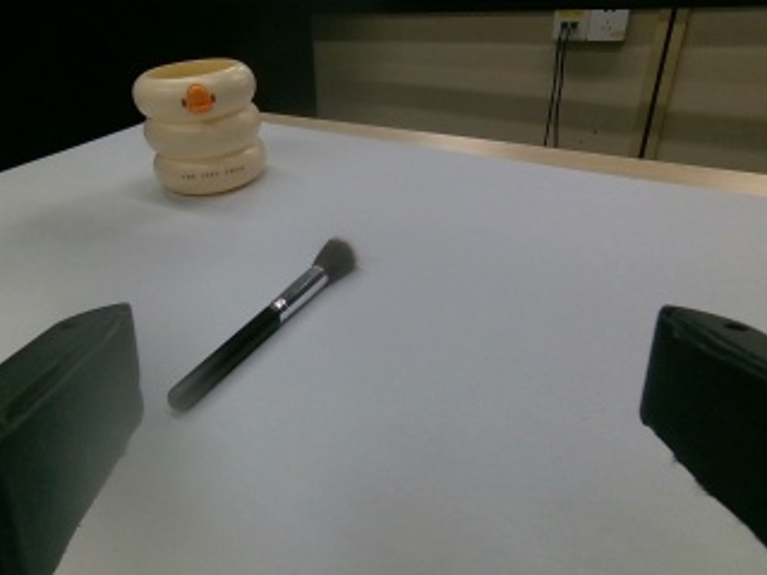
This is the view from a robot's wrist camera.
**Question:** Say the thin handle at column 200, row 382 is blown rightward. Does it drift toward the edge or the middle of the image?
(A) the edge (B) the middle
**Answer:** B

**Question:** Mirror this picture across its horizontal midline: is the thin handle now left or right of centre?
(A) right (B) left
**Answer:** B

